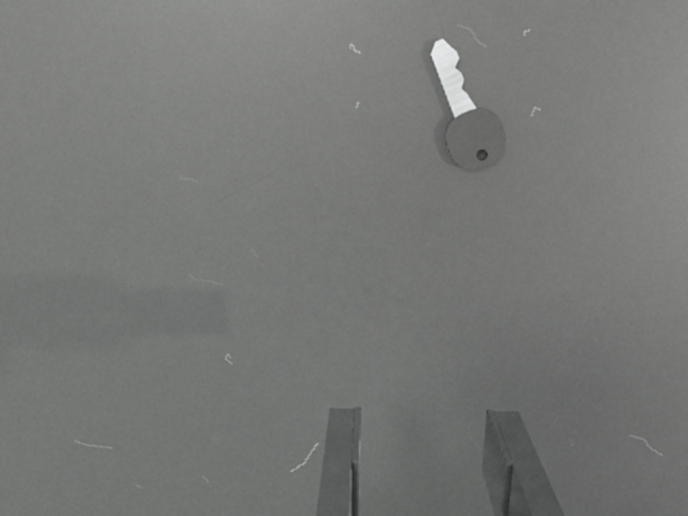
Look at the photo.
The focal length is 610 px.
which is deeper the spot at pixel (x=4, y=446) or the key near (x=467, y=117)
The spot at pixel (x=4, y=446)
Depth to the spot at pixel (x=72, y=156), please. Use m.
Roughly 0.219 meters
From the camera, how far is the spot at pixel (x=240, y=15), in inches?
Roughly 8.0 inches
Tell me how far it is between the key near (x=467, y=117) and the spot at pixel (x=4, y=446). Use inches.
Roughly 8.9 inches
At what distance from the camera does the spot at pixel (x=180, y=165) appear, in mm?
Roughly 218 millimeters
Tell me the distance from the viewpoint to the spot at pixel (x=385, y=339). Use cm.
Roughly 23.4 centimeters
